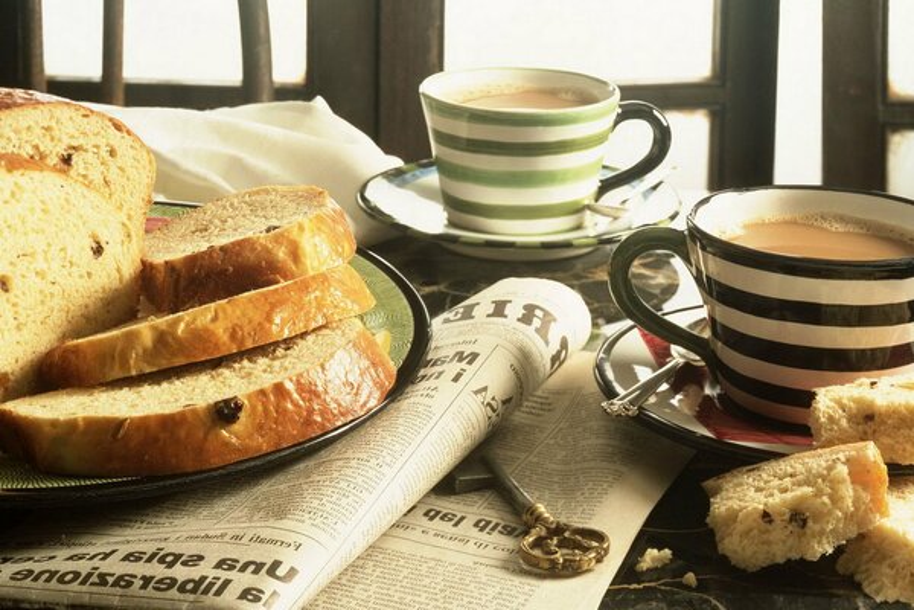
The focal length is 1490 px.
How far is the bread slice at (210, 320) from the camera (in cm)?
48.0
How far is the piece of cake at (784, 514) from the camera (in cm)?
40.8
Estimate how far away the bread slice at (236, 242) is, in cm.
52.3
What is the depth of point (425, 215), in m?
0.693
